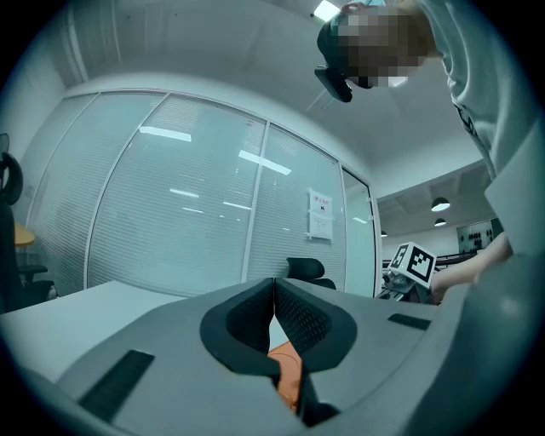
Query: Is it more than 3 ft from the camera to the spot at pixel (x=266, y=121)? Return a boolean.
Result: True
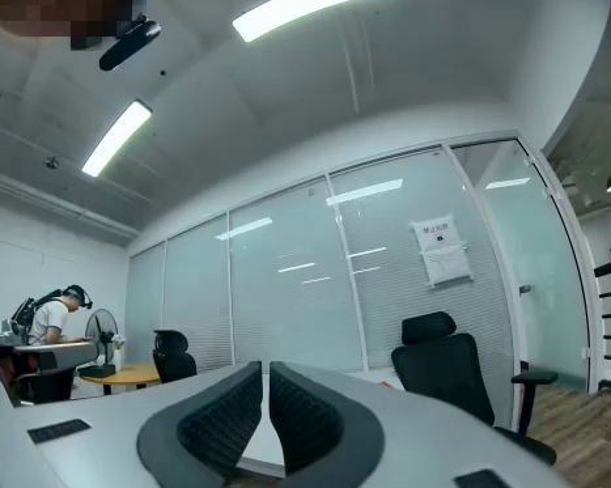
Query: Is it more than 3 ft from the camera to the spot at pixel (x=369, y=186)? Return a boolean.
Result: True
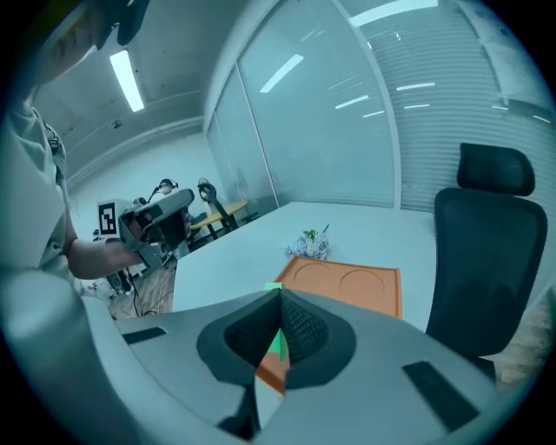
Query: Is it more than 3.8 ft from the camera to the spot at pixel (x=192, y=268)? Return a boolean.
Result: False
